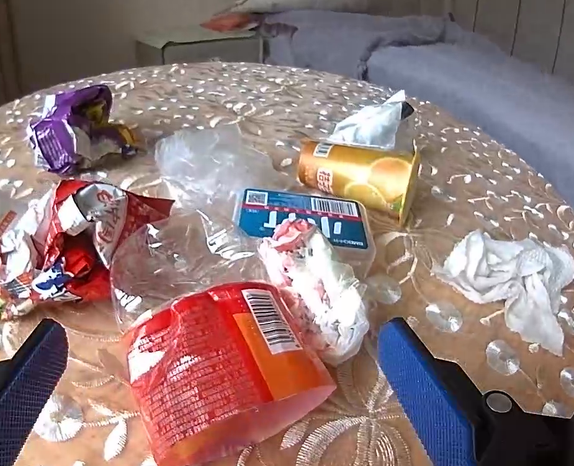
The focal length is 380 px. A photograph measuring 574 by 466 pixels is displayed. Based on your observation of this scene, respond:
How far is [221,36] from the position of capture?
4.701 ft

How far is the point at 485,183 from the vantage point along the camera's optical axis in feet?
1.18

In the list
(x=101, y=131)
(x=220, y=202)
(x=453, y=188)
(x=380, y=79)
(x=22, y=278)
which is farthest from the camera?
(x=380, y=79)

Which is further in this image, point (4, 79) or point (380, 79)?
point (380, 79)

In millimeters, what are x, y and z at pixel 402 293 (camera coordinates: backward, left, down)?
(-227, -72, 37)

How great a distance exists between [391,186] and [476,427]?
0.21 meters

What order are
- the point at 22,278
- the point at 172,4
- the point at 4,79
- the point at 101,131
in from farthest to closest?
the point at 172,4 → the point at 4,79 → the point at 101,131 → the point at 22,278

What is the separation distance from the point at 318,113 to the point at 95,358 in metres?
0.38

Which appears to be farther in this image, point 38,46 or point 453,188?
point 38,46

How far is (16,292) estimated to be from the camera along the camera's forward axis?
15.4 centimetres

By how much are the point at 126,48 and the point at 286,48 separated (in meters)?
0.73

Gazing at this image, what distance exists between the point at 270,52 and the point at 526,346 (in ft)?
5.11

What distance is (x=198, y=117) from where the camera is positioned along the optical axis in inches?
16.25

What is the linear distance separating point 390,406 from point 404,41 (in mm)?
1524

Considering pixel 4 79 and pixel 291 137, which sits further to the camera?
pixel 4 79

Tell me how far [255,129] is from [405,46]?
3.838 ft

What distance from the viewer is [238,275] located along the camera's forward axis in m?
0.17

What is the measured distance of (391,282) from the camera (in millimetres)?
233

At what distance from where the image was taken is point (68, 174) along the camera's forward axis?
0.930 feet

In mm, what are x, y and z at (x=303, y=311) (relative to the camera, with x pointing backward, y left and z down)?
(-166, -8, 34)

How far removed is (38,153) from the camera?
27.1cm

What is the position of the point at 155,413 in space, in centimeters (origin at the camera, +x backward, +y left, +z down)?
(-11.8, 4.4, 6.4)

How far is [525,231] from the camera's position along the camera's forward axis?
0.977ft
